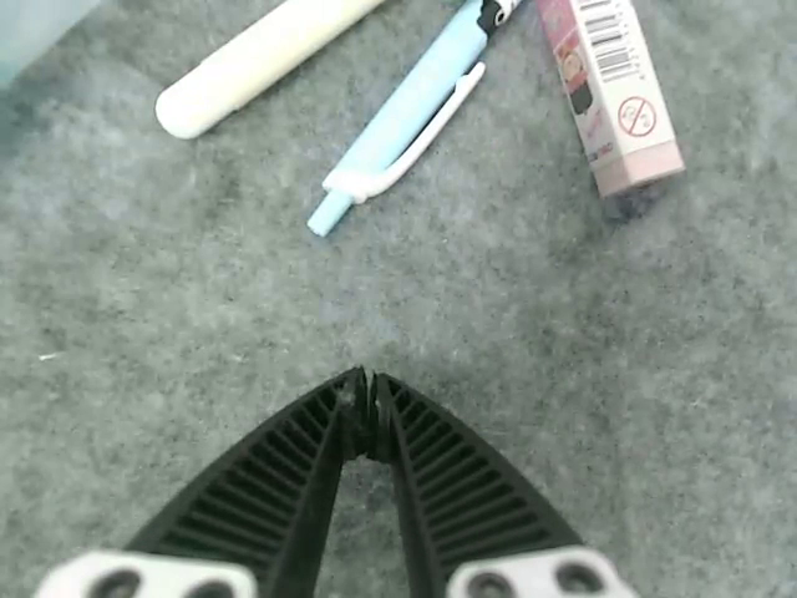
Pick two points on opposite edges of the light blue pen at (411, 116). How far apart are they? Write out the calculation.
True span: about 1.5 cm
Opposite edges: (389, 99), (436, 136)
Span in the image = sqrt((436 - 389)^2 + (136 - 99)^2) = 60 px
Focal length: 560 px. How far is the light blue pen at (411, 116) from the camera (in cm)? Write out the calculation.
Distance = focal length * true span / span in the image = 560 * 1.5 / 60 = 14.0 cm
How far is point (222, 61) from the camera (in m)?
0.128
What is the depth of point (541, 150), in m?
0.149
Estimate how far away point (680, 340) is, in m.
0.152
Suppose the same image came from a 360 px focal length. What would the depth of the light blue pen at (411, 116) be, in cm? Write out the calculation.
Distance = focal length * true span / span in the image = 360 * 1.5 / 60 = 9.0 cm
